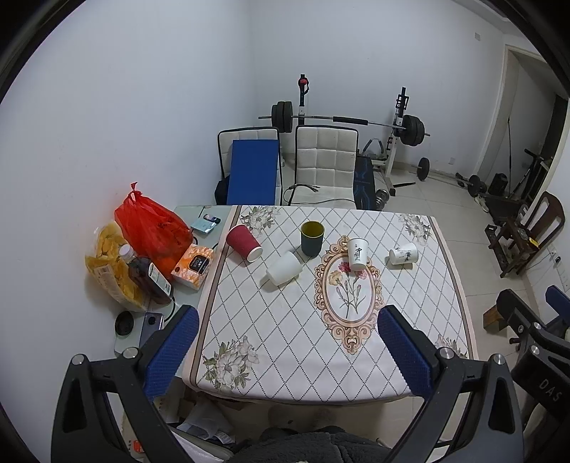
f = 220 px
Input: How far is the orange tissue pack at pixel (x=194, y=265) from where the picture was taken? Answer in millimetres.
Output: 649 millimeters.
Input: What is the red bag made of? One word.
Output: Plastic
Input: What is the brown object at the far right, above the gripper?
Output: It is a brown chair.
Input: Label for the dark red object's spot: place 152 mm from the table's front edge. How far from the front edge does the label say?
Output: The label says 152 mm from the front edge.
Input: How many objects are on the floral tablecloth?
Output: There are five objects on the floral tablecloth.
